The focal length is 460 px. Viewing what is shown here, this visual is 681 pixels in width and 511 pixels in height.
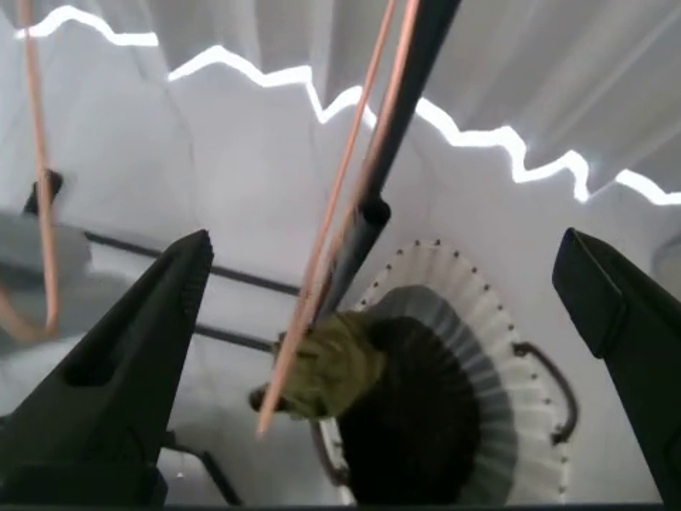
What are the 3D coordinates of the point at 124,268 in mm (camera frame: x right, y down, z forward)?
(-514, 33, 1097)

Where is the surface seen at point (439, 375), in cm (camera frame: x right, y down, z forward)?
(22.1, 26.7, 100.6)

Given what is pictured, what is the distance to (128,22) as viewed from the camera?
119.2 cm

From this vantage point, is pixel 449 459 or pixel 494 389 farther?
pixel 449 459

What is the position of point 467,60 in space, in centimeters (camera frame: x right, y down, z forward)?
(29.0, -44.2, 102.5)

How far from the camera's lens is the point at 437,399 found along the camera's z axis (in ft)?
3.370

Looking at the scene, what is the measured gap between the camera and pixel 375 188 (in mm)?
371

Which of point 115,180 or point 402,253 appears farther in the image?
point 115,180

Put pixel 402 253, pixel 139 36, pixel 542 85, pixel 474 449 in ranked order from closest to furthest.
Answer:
1. pixel 402 253
2. pixel 474 449
3. pixel 542 85
4. pixel 139 36

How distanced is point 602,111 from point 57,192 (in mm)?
1326

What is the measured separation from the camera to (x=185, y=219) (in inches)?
45.17

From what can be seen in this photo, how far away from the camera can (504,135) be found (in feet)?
4.163

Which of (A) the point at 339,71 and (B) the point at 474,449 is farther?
(A) the point at 339,71

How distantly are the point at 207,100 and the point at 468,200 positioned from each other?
76.2 cm

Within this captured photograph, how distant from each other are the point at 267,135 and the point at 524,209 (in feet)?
2.418

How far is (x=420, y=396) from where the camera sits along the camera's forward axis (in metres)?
1.051

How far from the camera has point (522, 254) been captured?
122.4cm

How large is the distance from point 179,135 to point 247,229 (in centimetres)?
31.6

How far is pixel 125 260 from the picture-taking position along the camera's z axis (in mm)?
1105

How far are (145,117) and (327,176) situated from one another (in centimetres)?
50.3

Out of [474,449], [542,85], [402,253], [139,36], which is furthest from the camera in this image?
[139,36]

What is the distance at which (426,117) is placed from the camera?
1270 millimetres

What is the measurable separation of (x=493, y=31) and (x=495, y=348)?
0.643 meters
